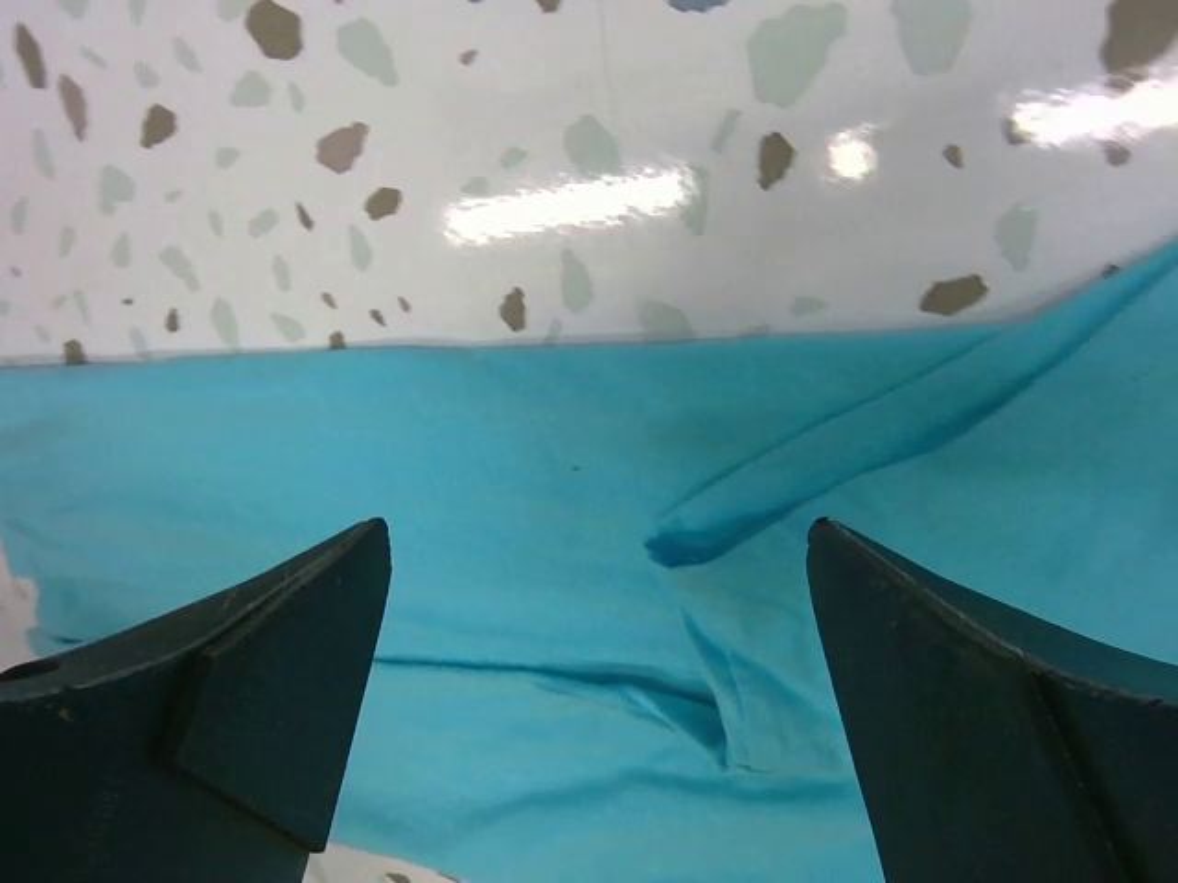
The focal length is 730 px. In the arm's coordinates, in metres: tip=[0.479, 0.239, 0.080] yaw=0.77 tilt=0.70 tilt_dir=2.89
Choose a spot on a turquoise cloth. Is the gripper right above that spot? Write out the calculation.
Turquoise cloth: pixel (599, 703)
Going straight down, the gripper lands at: (688, 457)
Gap right in the image ≈ -0.030 m
Gap up in the image ≈ -0.094 m
Image right, in the arm's axes = (cos(yaw), sin(yaw)) = (cos(0.77), sin(0.77)) = (0.718, 0.696)
Image up, in the arm's axes = (-sin(yaw), cos(yaw)) = (-0.696, 0.718)
Move = gap right × image right + gap up × image up = -0.030 × (0.718, 0.696) + (-0.094) × (-0.696, 0.718) = (0.044, -0.088) m
Target = tip + move = (0.479, 0.239) + (0.044, -0.088) = (0.523, 0.151) m
Length of the move = √(0.044² + (-0.088)²) = 0.098 m
Lined up (within 0.02 m)? 0.098 ≥ 0.02, so no
